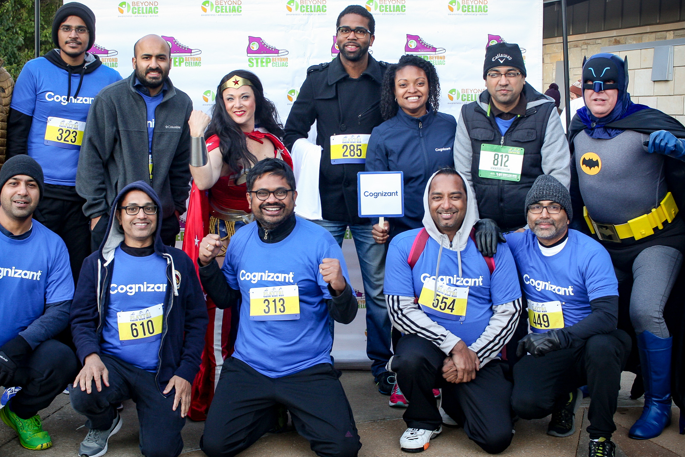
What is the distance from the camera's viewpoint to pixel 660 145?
11.6 feet

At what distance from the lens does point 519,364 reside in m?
3.65

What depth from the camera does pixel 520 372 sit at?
3.61 metres

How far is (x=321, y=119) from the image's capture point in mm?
4366

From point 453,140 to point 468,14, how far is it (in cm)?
145

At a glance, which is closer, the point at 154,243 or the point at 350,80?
the point at 154,243

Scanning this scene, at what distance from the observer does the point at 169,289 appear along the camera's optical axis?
345 cm

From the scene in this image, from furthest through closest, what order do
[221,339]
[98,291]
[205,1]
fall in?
1. [205,1]
2. [221,339]
3. [98,291]

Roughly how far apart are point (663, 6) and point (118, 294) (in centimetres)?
949

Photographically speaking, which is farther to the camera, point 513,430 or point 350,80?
point 350,80

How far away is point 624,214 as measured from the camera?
3756 mm

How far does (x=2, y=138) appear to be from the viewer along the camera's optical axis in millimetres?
3909

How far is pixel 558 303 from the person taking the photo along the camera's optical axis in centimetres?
358

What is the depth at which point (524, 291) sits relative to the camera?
3728 mm

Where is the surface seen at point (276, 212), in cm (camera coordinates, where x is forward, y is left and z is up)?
(353, 33, 8)

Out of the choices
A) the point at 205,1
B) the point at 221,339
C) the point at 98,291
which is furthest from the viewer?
the point at 205,1

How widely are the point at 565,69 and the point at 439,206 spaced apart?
2.01m

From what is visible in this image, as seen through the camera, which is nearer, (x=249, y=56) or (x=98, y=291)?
(x=98, y=291)

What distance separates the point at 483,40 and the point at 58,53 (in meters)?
2.91

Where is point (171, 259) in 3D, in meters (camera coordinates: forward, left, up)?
(3.50, 0.85, -0.15)

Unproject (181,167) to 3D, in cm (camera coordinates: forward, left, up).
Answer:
(401, 92, 35)

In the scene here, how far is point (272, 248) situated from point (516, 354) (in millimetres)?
1377

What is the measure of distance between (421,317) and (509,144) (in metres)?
1.09
